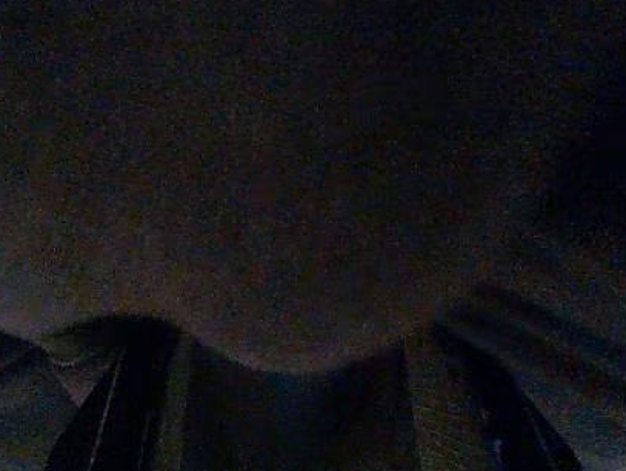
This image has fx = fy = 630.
- Distance from the point at column 589, row 391 to the point at column 434, row 402 (centimeters)? No need to be exact. Format: JSON
- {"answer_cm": 2}
- What's the distance from my viewpoint to the point at column 434, row 402 (centimeters)? No need to be exact. Format: JSON
- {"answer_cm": 9}
- Quick one: depth of the point at column 503, row 402 (centimeters)? No need to be exact. Format: JSON
- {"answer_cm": 8}
- How far off is the point at column 511, row 344 from whoever took this picture (centimeters)? No need to be exact. Format: JSON
- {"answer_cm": 9}
- Say the depth of the point at column 589, row 391. In centimeters, please. No need to be exact. Format: JSON
- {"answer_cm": 9}
- Not the pixel distance, the real one: how far is the point at column 503, row 402 from the point at column 446, row 457 (centimeters)? No need to be exact. Format: JSON
- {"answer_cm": 1}
- how far away is the point at column 319, row 428 from the camera in this shot
In centimeters, please. No need to be exact. Format: JSON
- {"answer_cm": 11}
- 20 cm: is the point at column 248, row 330 farther than that from the camera? Format: JSON
- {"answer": false}
